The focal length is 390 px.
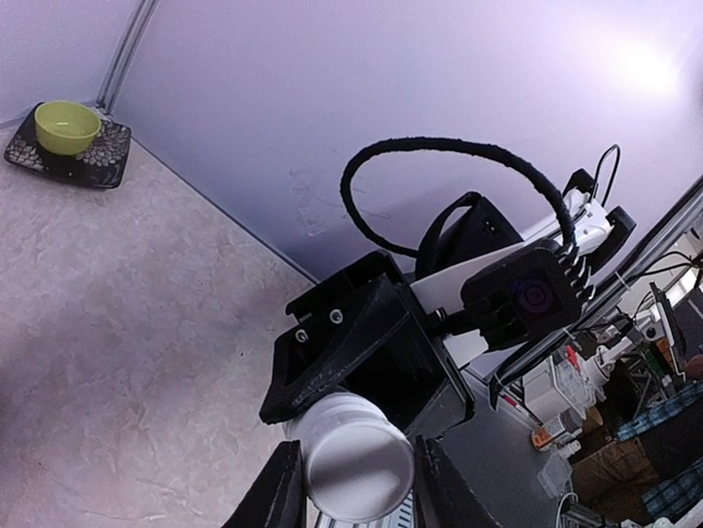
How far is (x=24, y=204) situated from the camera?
0.38 meters

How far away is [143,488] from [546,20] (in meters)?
0.78

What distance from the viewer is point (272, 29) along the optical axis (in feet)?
1.85

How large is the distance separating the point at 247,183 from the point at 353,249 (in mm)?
235

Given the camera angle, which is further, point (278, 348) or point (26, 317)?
point (26, 317)

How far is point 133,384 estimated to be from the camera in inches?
13.50

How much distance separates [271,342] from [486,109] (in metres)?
0.47

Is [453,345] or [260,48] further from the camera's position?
[260,48]

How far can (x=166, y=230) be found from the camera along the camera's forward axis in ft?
1.73

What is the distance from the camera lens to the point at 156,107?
672mm

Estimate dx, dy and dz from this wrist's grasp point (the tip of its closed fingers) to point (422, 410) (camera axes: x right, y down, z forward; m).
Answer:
(0.026, 0.008, 0.052)

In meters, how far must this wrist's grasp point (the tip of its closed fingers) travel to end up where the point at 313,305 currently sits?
0.11

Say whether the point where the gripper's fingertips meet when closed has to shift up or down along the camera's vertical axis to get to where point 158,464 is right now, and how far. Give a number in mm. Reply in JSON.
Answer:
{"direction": "down", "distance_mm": 138}

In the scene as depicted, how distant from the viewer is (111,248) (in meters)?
0.44

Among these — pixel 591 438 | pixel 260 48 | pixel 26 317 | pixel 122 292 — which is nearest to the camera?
pixel 26 317

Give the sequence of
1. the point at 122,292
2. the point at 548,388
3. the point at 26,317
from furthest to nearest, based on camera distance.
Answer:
the point at 548,388 > the point at 122,292 > the point at 26,317

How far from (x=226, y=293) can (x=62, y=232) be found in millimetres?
244

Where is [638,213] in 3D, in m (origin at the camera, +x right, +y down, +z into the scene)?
(0.509, -0.090, 0.557)

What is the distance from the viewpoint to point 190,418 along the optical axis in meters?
0.36

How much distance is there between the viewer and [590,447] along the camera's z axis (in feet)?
8.53

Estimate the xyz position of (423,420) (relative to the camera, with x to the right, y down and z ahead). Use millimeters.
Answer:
(28, 62, 143)

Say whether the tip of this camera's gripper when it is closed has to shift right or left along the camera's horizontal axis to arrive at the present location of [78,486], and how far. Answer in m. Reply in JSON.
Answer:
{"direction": "left", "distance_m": 0.237}

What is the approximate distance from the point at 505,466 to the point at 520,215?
0.45 m

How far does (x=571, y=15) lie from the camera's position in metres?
0.45

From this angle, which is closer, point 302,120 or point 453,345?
point 453,345

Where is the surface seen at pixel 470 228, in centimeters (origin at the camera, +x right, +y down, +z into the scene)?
(7.5, -2.3, 23.9)

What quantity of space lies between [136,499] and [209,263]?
346mm
